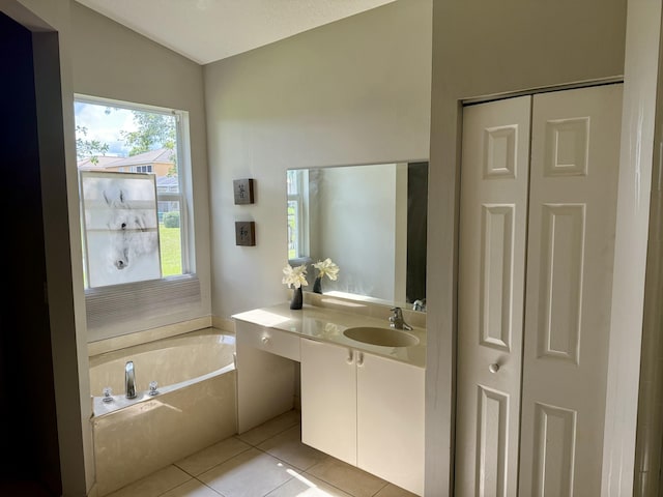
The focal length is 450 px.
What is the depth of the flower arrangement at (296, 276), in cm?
301.8
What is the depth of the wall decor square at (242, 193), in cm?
338.8
